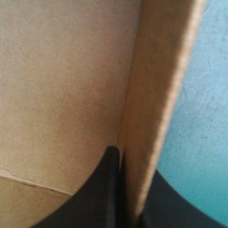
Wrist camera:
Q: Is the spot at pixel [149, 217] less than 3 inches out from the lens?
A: Yes.
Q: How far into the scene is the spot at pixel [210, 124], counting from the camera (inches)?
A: About 8.3 inches.
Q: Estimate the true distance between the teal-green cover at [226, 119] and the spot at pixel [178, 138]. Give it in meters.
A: About 0.045 meters.
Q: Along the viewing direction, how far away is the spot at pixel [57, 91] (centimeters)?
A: About 20.8 centimeters.
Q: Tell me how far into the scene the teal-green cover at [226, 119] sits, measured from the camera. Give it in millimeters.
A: About 209 millimeters.
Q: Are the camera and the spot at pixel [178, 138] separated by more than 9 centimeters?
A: Yes.
